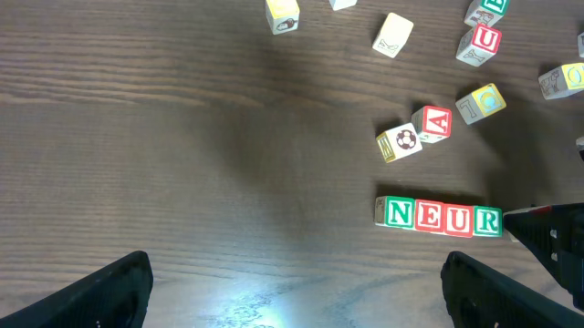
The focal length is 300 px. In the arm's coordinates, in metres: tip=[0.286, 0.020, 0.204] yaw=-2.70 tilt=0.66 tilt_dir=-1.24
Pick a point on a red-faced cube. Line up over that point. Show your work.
Red-faced cube: at (459, 214)
Where the gripper would land: (275, 237)
Gap right in the picture ≈ 0.181 m
Gap up in the picture ≈ 0.024 m
Picture right, in the arm's axes = (cos(yaw), sin(yaw)) = (cos(-2.70), sin(-2.70)) = (-0.904, -0.427)
Picture up, in the arm's axes = (-sin(yaw), cos(yaw)) = (0.427, -0.904)
Move = gap right × picture right + gap up × picture up = 0.181 × (-0.904, -0.427) + 0.024 × (0.427, -0.904) = (-0.153, -0.099) m
Goal = tip + move = (0.286, 0.020) + (-0.153, -0.099) = (0.133, -0.079) m
Distance to move = √((-0.153)² + (-0.099)²) = 0.182 m
Lined up before moving (within 0.02 m)? 0.182 ≥ 0.02, so no
